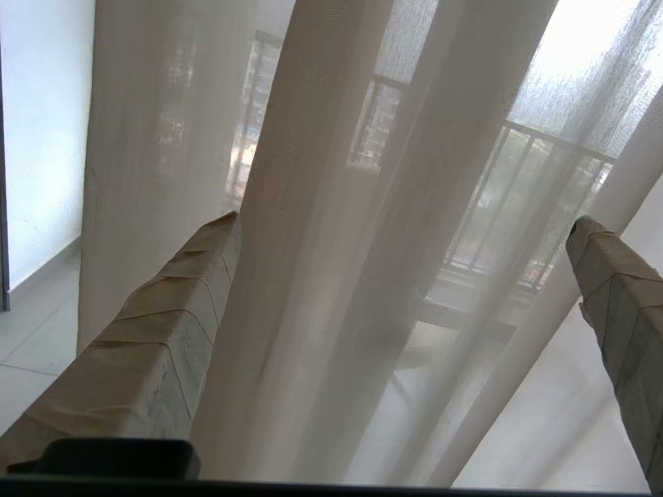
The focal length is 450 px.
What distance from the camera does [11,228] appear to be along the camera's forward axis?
1.515m

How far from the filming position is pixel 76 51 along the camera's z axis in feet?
5.276

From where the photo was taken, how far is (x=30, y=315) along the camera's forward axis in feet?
5.291

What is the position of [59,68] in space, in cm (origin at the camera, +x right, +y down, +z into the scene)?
(-89.2, -59.2, 154.8)

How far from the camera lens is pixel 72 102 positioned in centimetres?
166.5

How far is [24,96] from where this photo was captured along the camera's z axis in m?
1.416

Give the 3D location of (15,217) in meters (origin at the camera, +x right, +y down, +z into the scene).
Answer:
(-1.010, -0.098, 1.517)

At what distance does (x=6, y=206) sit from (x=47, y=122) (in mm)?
310

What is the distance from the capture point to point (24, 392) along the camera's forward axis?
136.2 centimetres

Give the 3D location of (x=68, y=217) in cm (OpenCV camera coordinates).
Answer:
(-103.1, -11.9, 184.1)

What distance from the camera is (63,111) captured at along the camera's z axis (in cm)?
162.9

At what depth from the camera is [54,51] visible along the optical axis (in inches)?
58.67

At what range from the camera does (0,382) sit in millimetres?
1377
